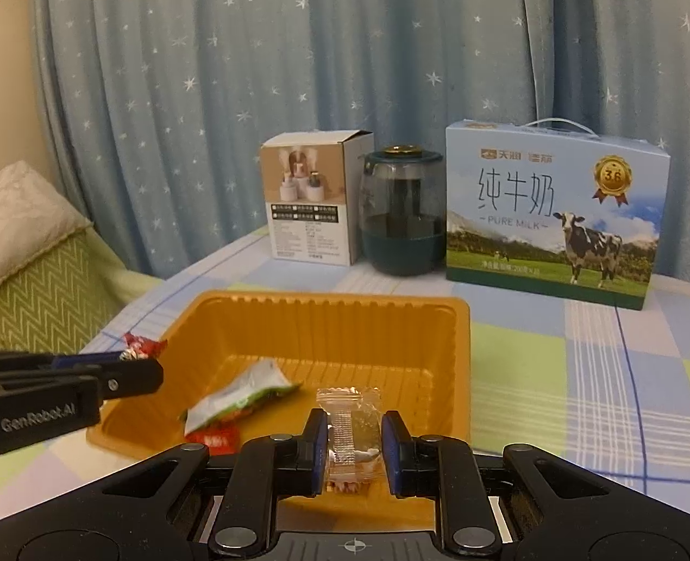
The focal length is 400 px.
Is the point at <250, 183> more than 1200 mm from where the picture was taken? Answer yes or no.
no
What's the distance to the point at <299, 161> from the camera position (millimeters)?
553
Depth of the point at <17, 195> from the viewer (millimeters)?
885
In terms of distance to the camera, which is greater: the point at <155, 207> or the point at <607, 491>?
point at <155, 207>
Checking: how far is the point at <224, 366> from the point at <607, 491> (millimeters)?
392
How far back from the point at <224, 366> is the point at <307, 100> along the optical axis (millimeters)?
333
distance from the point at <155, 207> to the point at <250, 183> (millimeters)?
395
